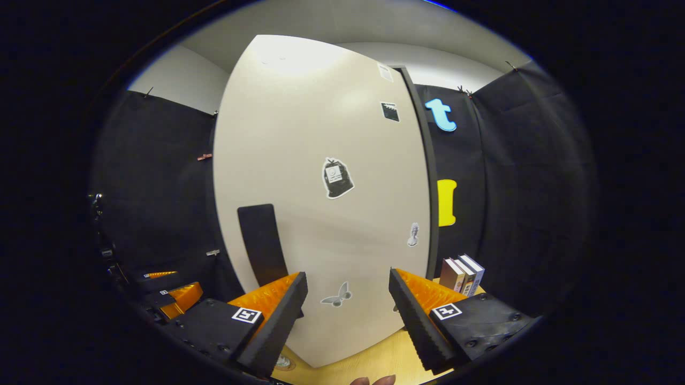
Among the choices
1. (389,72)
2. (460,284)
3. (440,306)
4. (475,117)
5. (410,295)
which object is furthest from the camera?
(475,117)

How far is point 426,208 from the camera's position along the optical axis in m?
0.316

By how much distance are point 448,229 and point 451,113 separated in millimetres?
811

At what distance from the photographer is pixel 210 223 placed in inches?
31.21

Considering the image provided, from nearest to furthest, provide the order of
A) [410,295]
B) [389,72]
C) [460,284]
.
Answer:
1. [410,295]
2. [389,72]
3. [460,284]

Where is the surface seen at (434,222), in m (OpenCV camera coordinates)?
(0.192, 0.062, 0.322)

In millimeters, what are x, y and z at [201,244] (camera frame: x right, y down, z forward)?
(-912, 349, 773)

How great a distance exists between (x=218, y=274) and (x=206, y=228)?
0.361m

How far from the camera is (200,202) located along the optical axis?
2.567ft

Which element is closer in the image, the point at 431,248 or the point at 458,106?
the point at 431,248

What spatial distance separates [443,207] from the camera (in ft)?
2.760

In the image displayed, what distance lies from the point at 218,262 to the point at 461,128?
179.0 centimetres

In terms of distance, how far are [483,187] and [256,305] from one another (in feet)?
3.834

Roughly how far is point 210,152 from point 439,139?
137.7 centimetres

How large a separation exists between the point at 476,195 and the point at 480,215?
14.6 cm

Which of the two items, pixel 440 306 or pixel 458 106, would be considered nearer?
pixel 440 306

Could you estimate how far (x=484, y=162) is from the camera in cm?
77.1

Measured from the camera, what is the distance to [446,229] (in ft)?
2.782

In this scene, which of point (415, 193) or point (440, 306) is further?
point (415, 193)

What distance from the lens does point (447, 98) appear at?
0.778 m

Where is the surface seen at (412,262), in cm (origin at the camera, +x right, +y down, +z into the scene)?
(13.8, 15.0, 30.0)

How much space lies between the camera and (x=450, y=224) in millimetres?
842

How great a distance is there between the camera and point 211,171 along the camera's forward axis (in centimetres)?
79.7
